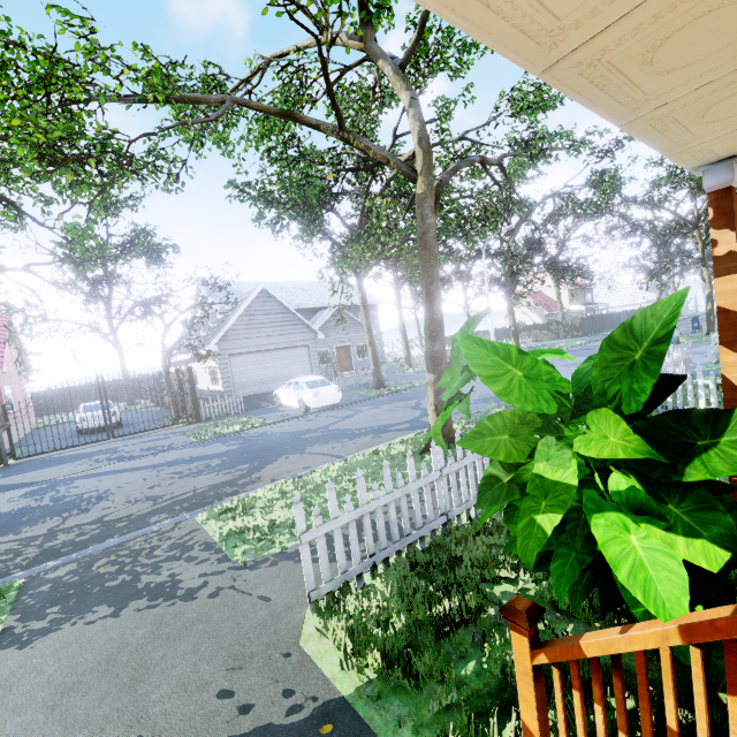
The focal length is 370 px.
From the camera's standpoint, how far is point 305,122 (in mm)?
8438

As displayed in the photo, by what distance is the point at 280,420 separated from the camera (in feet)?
50.4

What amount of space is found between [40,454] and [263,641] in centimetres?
1573

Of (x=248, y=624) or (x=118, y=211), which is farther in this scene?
(x=118, y=211)

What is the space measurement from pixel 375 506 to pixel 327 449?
20.0 feet

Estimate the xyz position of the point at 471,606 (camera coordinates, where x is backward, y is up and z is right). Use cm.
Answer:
(-333, -215, 93)

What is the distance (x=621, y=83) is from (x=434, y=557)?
4310 mm

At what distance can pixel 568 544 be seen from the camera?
2055mm

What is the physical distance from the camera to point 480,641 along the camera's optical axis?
9.27ft

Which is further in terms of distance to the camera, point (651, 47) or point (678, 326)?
point (678, 326)

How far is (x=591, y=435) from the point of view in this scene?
4.86 feet

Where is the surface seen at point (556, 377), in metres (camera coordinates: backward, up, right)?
(-1.49, -0.03, 0.76)

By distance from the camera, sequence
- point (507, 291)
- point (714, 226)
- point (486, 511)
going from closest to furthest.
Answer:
point (486, 511) < point (714, 226) < point (507, 291)

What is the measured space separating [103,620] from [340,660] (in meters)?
2.90

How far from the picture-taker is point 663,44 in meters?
1.65

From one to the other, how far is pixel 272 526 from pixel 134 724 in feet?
9.28

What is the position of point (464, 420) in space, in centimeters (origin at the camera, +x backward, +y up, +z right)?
(-1082, -154, 282)

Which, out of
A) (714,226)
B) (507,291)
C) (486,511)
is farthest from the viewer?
(507,291)

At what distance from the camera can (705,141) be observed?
2736 millimetres

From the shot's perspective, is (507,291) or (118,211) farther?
(507,291)

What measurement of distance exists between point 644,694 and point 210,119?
1027 cm

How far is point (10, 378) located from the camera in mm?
19969

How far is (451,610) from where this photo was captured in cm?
334
